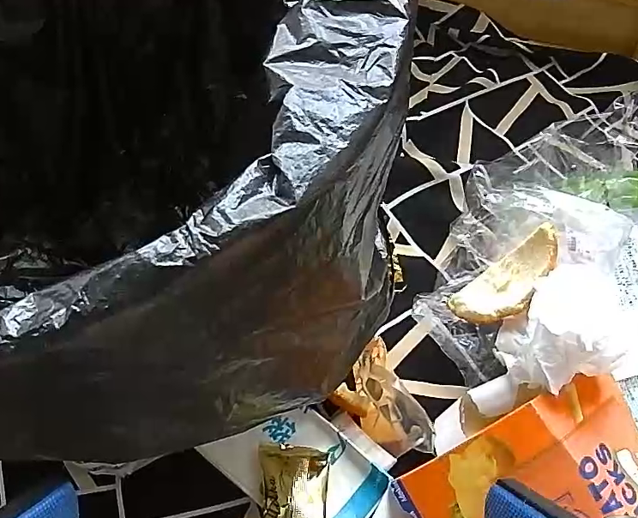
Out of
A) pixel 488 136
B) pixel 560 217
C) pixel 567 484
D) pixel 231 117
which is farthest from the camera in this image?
pixel 488 136

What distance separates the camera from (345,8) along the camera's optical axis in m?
0.19

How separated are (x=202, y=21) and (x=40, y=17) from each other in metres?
0.09

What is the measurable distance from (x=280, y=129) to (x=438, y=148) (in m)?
0.36

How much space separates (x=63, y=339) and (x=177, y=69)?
24.9 cm

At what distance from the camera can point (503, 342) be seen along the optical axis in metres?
0.34

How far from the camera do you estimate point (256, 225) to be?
0.14 m

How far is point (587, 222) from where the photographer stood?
1.412ft

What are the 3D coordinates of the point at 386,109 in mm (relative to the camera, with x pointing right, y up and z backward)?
(18, 40, -167)

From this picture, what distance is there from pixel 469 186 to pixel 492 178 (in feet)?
0.08

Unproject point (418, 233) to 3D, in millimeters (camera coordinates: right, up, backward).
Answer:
(69, 18, -443)

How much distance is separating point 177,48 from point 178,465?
232 millimetres

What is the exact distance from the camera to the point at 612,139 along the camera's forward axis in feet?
1.70

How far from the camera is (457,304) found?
0.37 metres

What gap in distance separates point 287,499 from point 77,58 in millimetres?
269

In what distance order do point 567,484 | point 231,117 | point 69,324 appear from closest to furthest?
point 69,324 → point 567,484 → point 231,117

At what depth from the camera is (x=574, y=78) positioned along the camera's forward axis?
56.2cm

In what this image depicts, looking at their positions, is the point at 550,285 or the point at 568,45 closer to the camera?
the point at 550,285

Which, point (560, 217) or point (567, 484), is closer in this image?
point (567, 484)

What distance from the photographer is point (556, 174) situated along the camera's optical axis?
48.2 cm

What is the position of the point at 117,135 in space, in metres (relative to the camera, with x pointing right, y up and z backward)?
(-0.122, 0.078, -0.379)

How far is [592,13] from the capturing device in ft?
1.81
